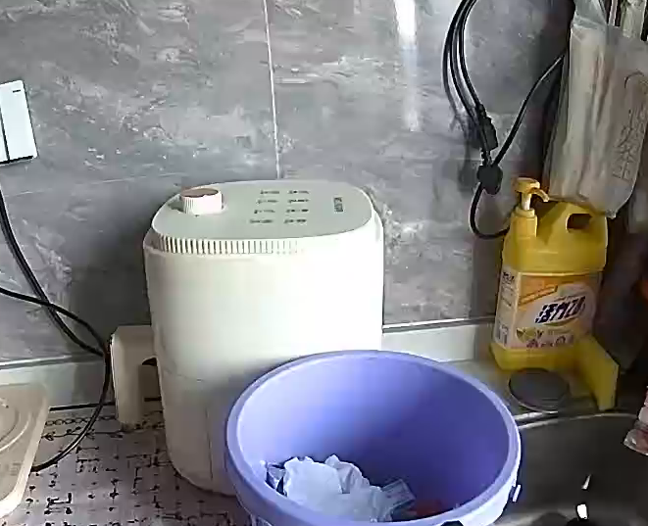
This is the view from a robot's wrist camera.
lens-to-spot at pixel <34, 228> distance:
0.616 m
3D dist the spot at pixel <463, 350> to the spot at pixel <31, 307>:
0.548 m
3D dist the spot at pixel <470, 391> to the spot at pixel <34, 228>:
0.486 m
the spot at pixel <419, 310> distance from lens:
0.764 m
